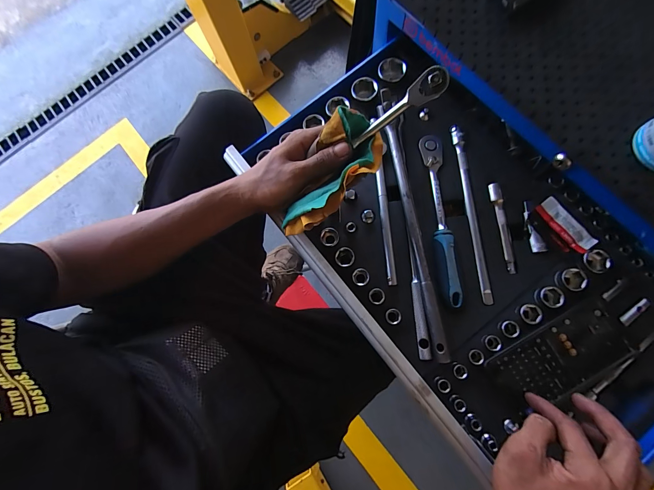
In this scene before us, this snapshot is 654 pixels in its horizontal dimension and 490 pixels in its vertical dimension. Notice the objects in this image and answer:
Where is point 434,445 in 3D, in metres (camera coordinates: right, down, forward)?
(0.370, 0.688, 1.018)

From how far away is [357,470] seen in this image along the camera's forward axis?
1088mm

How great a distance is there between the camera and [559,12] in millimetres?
368

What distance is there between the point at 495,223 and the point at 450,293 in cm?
12.2

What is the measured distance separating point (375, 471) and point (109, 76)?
2.183 metres

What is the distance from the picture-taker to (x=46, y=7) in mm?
1650

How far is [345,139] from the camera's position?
315mm

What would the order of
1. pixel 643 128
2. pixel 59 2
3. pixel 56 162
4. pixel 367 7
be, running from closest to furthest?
pixel 643 128
pixel 367 7
pixel 56 162
pixel 59 2

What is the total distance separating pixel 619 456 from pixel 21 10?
2892 millimetres

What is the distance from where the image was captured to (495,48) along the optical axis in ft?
1.217

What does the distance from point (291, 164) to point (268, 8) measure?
4.633 feet

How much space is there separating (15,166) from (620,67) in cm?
226.1

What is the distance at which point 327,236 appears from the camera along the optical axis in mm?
414

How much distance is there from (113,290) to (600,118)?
622mm

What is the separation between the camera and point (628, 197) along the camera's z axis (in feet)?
1.059

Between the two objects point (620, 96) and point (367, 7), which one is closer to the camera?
point (620, 96)

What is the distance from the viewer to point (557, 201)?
1.305 feet

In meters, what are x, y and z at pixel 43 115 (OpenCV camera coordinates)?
(-1.457, -0.666, 1.526)

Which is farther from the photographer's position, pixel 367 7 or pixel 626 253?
pixel 367 7

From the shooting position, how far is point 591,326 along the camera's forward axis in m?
0.349

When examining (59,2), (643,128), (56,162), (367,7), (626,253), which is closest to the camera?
(643,128)

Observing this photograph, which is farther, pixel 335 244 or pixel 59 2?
pixel 59 2

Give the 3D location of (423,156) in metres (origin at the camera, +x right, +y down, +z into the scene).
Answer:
(0.139, -0.127, 0.428)
